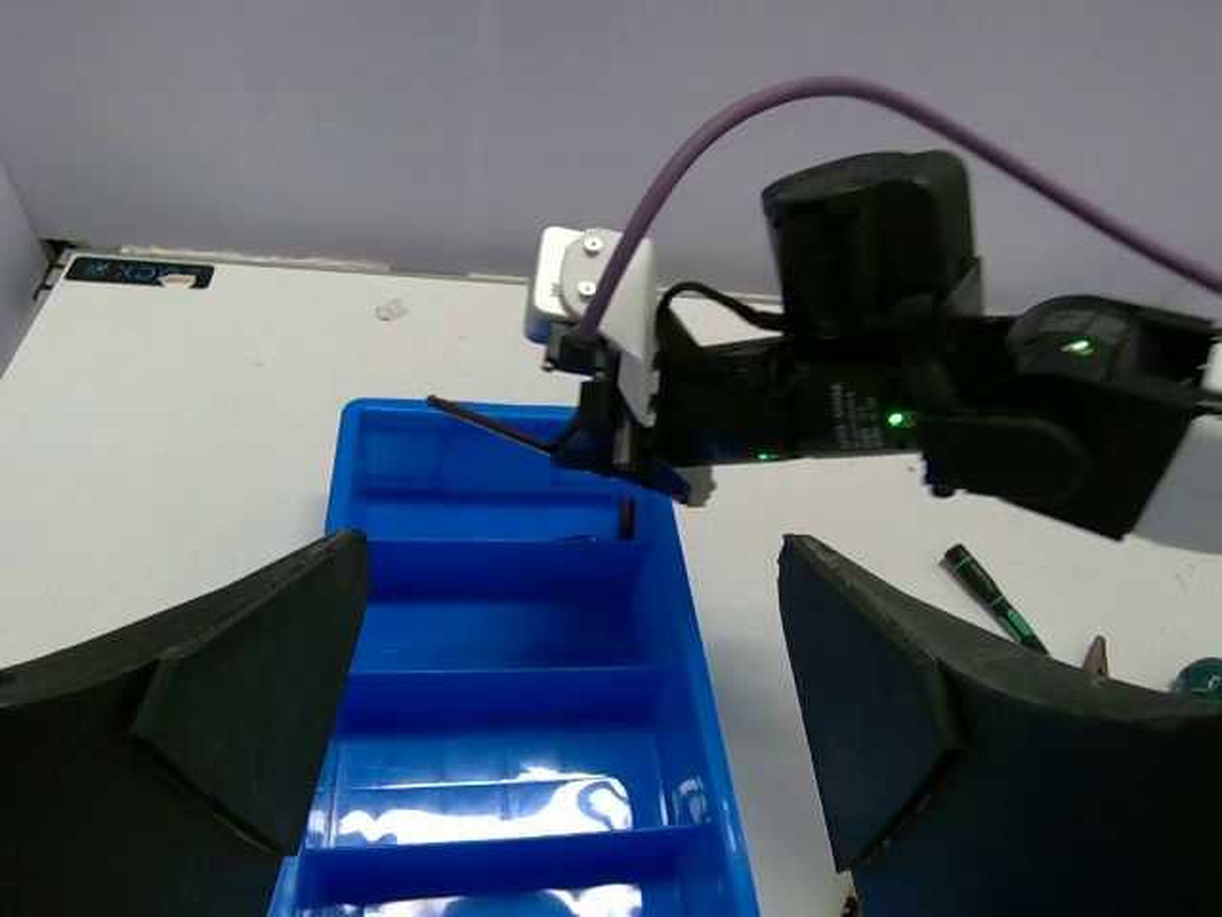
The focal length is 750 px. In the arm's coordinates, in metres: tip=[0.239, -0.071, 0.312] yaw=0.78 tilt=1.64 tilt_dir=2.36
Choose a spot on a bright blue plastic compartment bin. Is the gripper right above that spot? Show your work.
Bright blue plastic compartment bin: at (524, 765)
Spot straight below the gripper: (463, 911)
Gap right in the image ≈ 0.024 m
Gap up in the image ≈ 0.073 m
Image right, in the arm's axes = (cos(yaw), sin(yaw)) = (cos(0.78), sin(0.78)) = (0.711, 0.703)
Image up, in the arm's axes = (-sin(yaw), cos(yaw)) = (-0.703, 0.711)
Move = gap right × image right + gap up × image up = 0.024 × (0.711, 0.703) + 0.073 × (-0.703, 0.711) = (-0.034, 0.069) m
Target = tip + move = (0.239, -0.071) + (-0.034, 0.069) = (0.205, -0.002) m
Distance to move = √((-0.034)² + 0.069²) = 0.077 m
Lined up (within 0.02 m)? 0.077 ≥ 0.02, so no
